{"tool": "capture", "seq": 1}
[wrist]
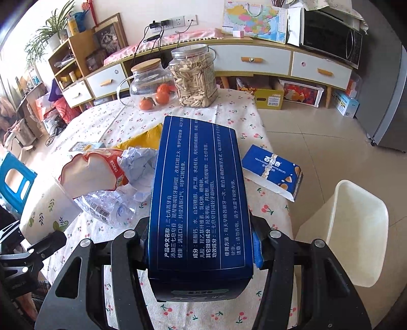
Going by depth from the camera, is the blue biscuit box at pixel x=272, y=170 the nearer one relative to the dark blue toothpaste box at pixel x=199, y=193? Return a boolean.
false
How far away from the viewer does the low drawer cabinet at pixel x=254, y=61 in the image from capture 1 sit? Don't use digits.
seventy centimetres
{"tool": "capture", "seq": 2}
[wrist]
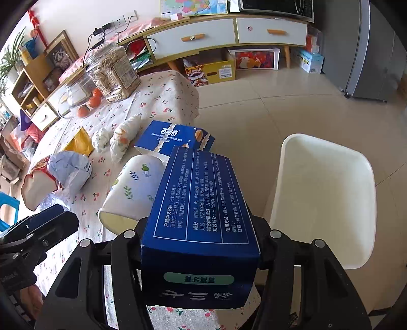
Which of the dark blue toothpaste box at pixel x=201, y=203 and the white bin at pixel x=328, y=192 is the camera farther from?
the white bin
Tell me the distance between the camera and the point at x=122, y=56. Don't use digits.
twenty-seven centimetres
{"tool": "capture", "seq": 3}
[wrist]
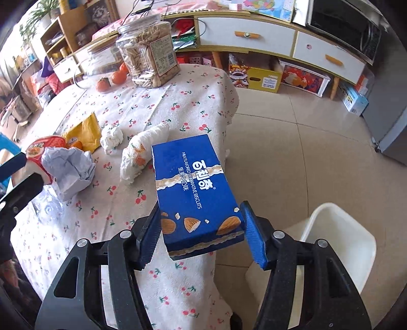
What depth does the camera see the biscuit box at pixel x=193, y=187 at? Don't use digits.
eleven centimetres
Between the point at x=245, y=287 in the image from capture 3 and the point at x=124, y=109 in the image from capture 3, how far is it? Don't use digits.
fifty-five centimetres
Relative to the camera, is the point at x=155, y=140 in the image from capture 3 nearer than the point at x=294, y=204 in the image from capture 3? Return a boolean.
true
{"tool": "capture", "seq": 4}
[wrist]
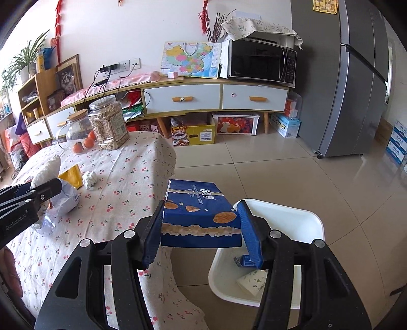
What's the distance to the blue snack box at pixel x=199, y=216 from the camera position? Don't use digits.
ten centimetres
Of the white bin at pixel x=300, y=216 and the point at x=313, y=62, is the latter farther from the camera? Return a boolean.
true
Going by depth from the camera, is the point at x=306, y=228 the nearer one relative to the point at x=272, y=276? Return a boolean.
false
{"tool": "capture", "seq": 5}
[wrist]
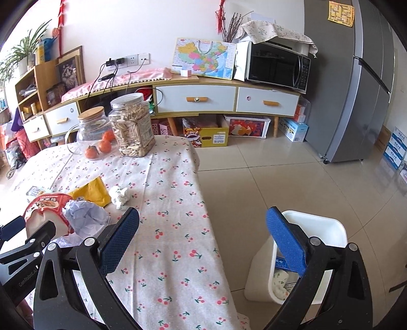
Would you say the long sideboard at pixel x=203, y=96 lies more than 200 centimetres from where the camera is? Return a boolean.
false
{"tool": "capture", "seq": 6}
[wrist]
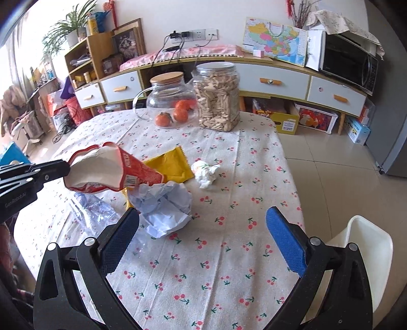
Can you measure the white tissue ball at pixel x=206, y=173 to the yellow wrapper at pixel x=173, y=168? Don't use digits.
six centimetres
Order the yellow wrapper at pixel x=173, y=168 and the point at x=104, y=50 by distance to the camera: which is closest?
the yellow wrapper at pixel x=173, y=168
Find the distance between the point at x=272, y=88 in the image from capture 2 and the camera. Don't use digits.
seventy-three centimetres
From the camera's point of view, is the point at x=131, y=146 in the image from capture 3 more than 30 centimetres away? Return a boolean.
false
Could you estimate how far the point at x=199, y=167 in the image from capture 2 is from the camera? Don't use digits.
thirteen centimetres
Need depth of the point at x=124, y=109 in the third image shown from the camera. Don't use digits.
twenty-five centimetres
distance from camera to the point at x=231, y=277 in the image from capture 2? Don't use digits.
six centimetres
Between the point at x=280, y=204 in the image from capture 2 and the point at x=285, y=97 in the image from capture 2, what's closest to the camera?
the point at x=280, y=204 in the image from capture 2
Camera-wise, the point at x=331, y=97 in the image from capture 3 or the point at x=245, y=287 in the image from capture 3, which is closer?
the point at x=245, y=287 in the image from capture 3
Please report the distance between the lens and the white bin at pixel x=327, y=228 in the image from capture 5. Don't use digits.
thirty centimetres
